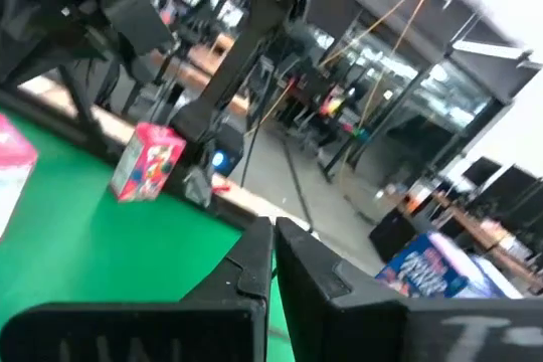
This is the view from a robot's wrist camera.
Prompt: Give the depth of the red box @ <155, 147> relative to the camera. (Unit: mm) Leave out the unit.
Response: 493

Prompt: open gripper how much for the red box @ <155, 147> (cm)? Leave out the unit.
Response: 8

